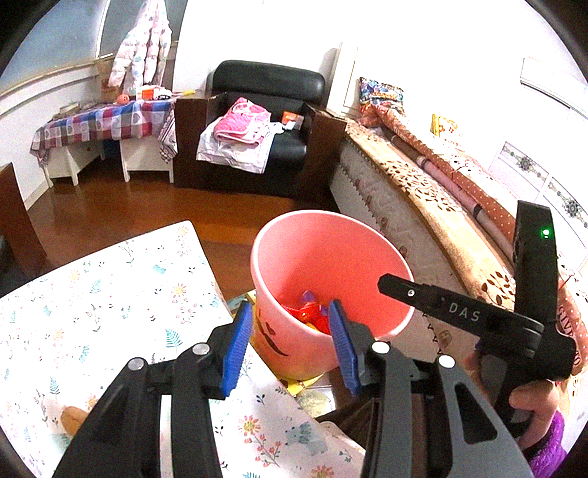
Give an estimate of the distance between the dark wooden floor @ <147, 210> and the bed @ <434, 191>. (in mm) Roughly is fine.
About 1351 millimeters, straight-line.
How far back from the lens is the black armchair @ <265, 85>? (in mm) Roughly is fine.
Looks like 1250 millimeters.
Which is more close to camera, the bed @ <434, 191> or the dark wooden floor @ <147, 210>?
The bed sits closer.
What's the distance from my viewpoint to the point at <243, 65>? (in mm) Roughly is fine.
Depth: 1183 millimeters.
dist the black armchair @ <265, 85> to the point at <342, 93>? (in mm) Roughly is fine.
Roughly 581 millimeters in a straight line.
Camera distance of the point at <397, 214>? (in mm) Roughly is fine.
Estimated at 708 millimeters.
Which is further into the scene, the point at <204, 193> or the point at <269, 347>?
The point at <204, 193> is further away.
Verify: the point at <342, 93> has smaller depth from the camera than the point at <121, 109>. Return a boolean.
False
